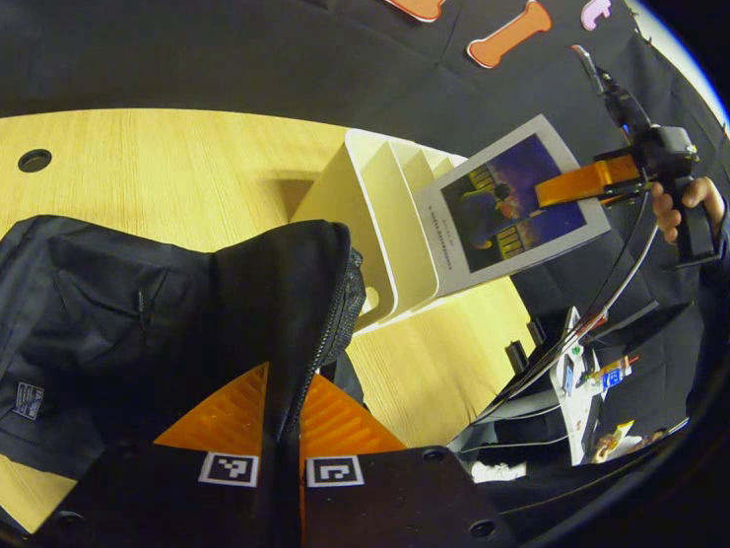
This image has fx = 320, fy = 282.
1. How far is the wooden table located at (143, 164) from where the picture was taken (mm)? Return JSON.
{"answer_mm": 377}
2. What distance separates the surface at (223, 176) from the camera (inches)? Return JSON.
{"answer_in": 17.9}
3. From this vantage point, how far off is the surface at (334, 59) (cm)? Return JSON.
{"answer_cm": 46.2}
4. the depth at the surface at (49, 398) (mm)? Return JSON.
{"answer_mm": 161}
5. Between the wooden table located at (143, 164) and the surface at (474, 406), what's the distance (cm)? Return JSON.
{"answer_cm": 78.3}
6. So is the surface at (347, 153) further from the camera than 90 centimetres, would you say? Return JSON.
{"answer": false}
